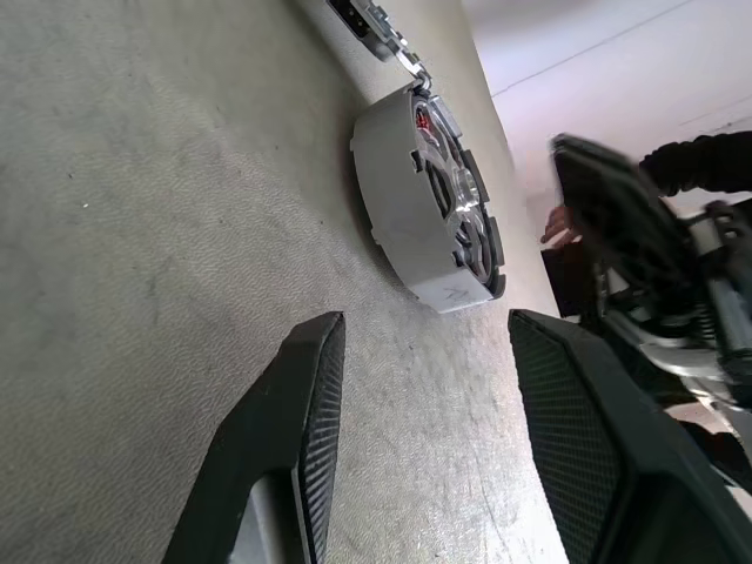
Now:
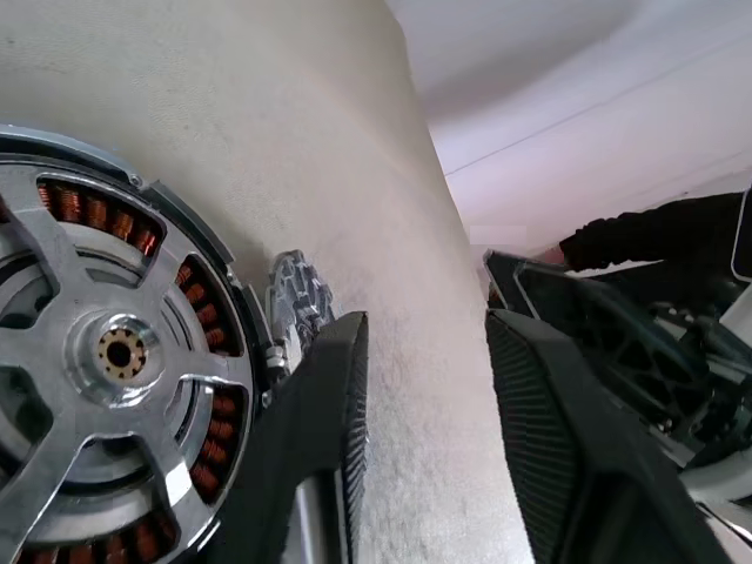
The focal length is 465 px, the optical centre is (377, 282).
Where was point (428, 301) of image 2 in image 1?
hidden
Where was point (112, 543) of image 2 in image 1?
moved
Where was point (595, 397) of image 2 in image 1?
on the gripper
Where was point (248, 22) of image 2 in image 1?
out of view
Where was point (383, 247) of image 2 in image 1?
hidden
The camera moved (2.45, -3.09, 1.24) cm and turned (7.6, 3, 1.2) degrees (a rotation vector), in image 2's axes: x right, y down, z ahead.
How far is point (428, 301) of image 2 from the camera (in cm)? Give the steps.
Match in image 1: hidden, so can't triangulate
Depth ≈ 37.6 cm
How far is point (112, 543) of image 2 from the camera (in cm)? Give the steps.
Match in image 1: it moved, so can't triangulate
Depth ≈ 9.0 cm
